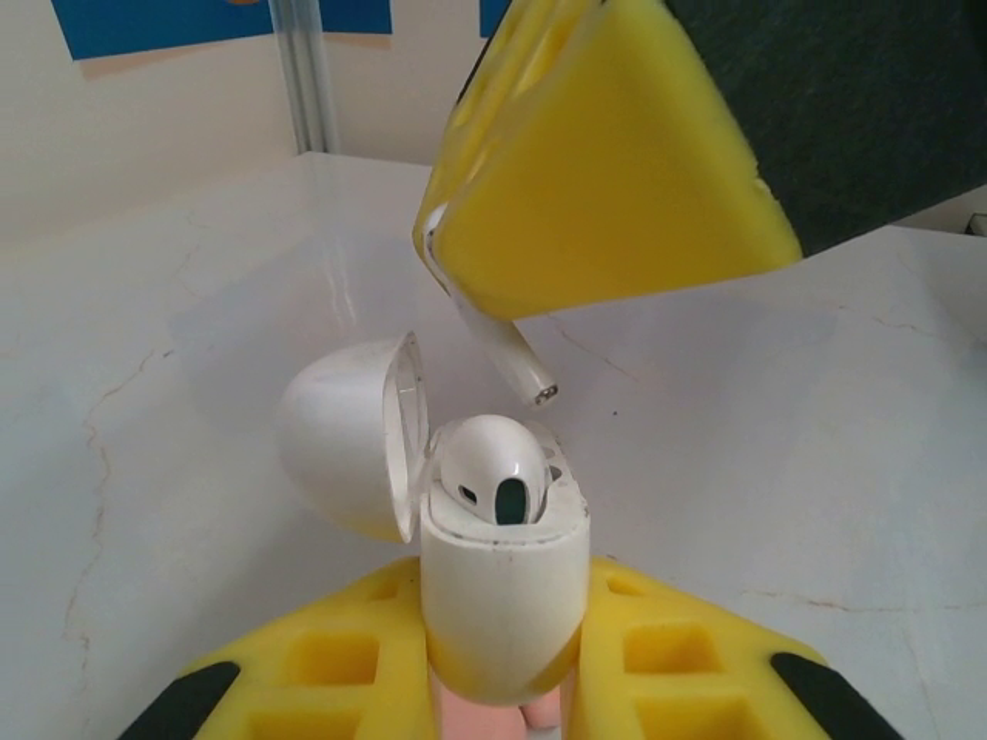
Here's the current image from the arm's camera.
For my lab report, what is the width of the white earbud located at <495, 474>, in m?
0.013 m

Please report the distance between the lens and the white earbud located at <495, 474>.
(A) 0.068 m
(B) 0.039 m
(A)

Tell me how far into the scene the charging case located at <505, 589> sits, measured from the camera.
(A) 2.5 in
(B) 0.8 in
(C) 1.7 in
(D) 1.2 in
(A)

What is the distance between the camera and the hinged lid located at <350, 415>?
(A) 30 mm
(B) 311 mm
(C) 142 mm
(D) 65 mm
(D)

